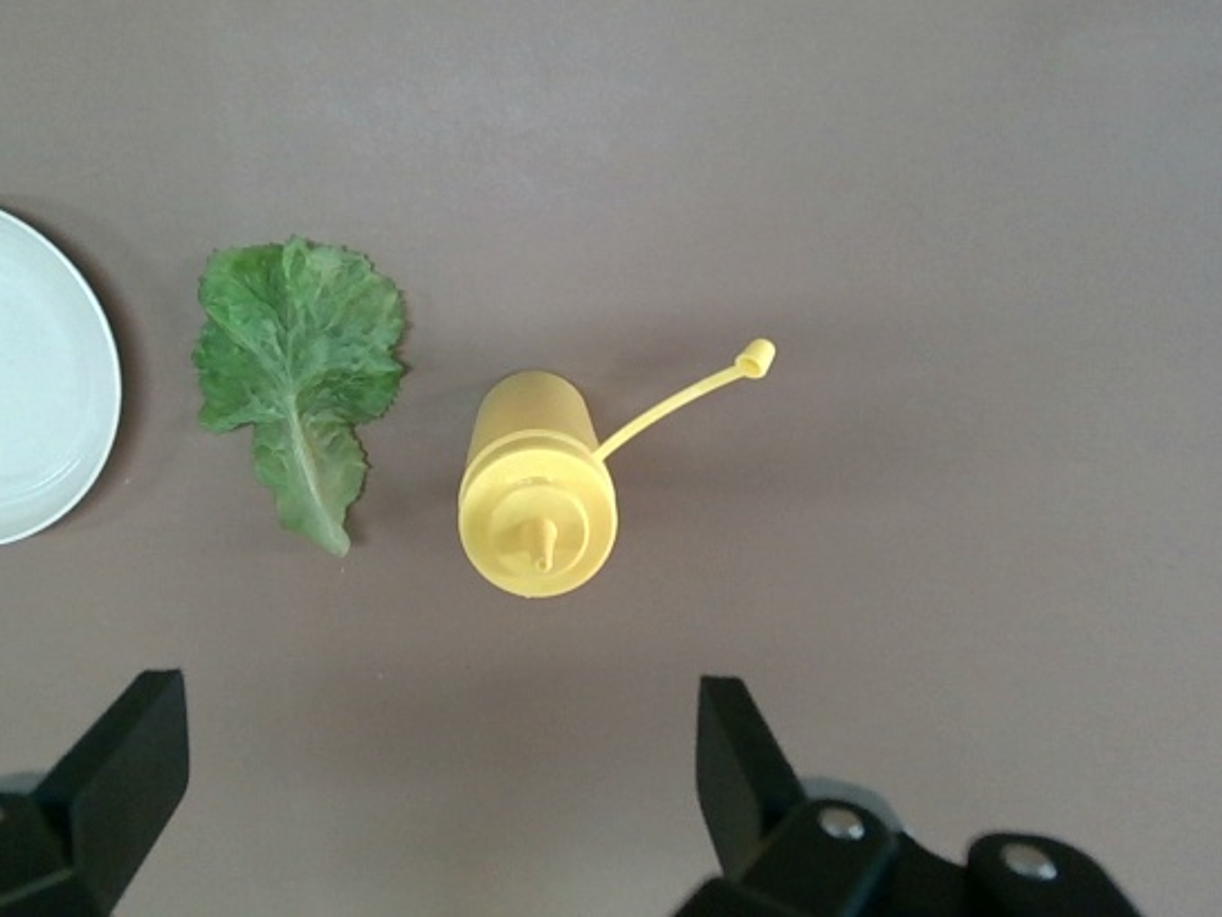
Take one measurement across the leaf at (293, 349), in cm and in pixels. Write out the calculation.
Physical size ≈ 13.3 cm
Endpoints: (256, 470), (327, 245)
Size in pixels = √((327 - 256)² + (470 - 245)²) = 236 px
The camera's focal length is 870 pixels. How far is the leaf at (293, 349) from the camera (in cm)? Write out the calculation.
Depth = focal length × physical size / size in pixels = 870 × 13.3 / 236 = 49.0 cm
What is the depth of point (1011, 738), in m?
0.527
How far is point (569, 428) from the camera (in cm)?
37.4
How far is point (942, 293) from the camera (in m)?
0.476
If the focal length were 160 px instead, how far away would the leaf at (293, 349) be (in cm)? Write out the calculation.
Depth = focal length × physical size / size in pixels = 160 × 13.3 / 236 = 9.0 cm
